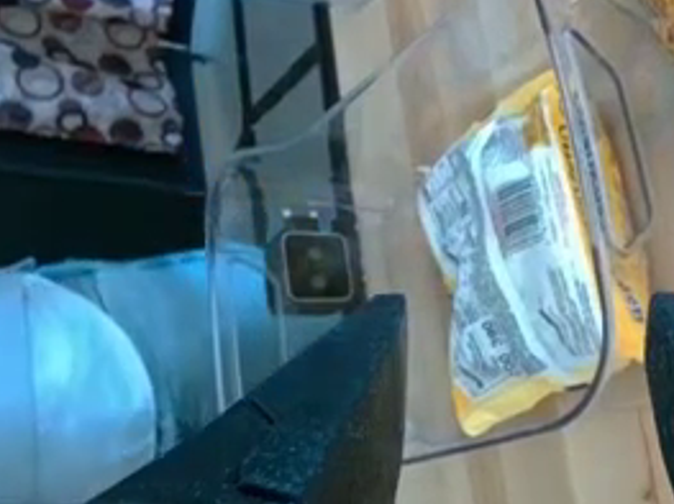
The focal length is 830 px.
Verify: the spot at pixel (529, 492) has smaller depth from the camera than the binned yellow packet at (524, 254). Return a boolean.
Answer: False
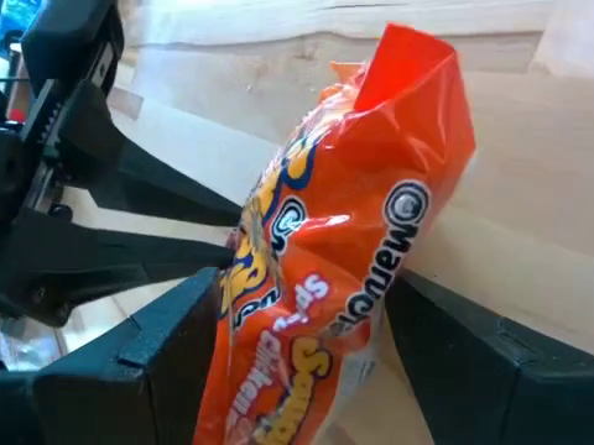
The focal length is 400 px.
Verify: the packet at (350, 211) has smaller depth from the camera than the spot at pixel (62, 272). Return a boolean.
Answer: True
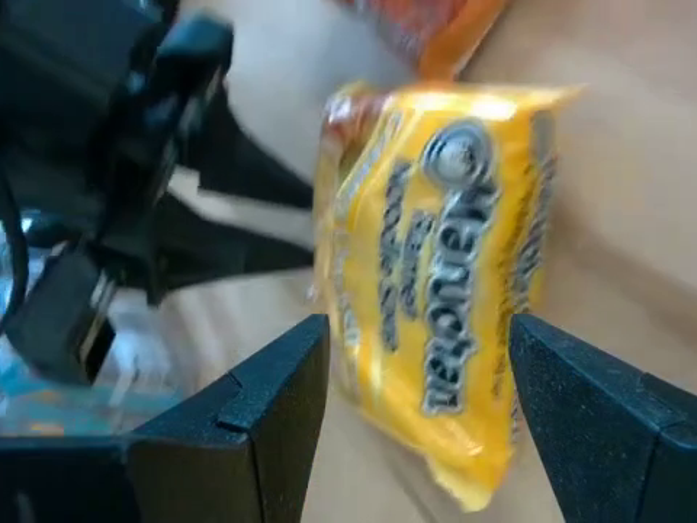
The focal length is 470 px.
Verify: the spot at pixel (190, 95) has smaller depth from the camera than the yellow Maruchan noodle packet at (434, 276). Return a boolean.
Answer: False
